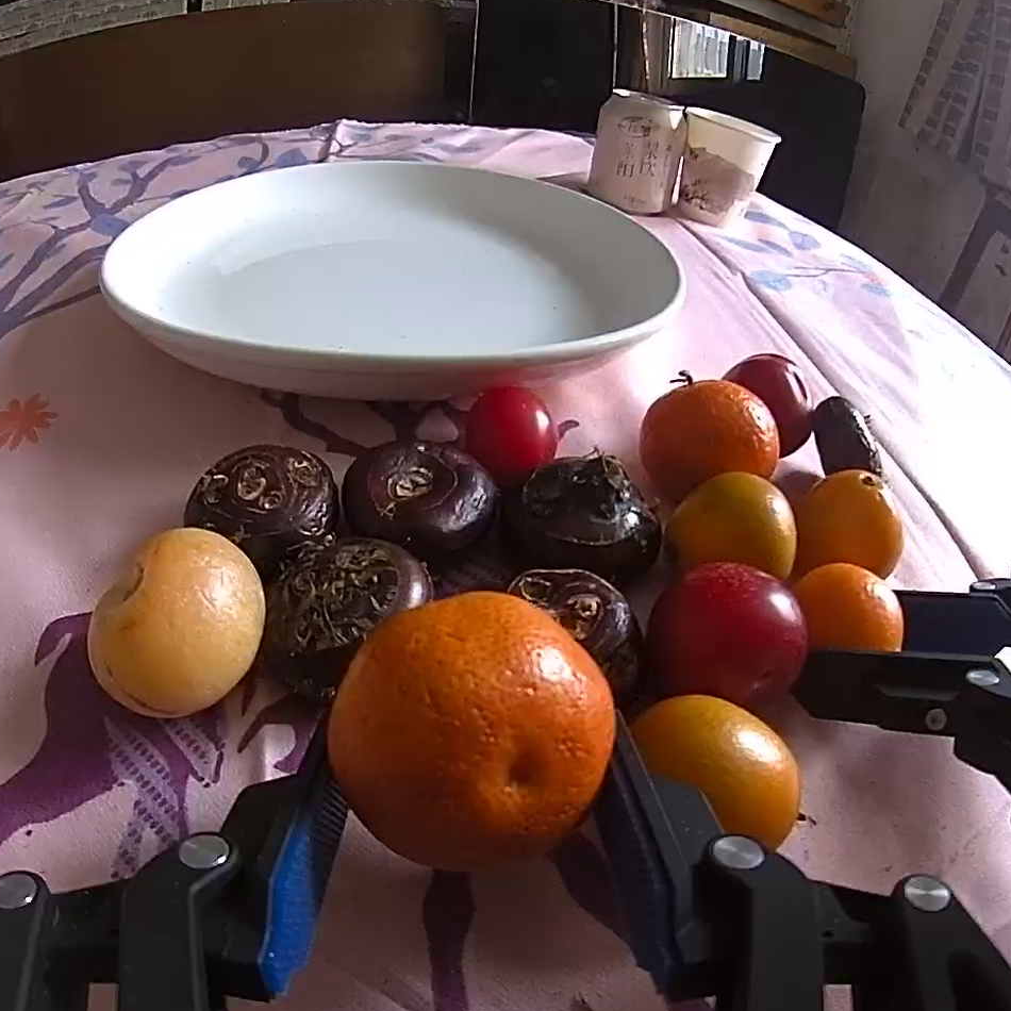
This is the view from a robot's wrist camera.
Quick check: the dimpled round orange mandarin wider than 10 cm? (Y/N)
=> N
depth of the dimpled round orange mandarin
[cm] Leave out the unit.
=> 8.8
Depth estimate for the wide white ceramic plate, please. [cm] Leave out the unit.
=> 28.6
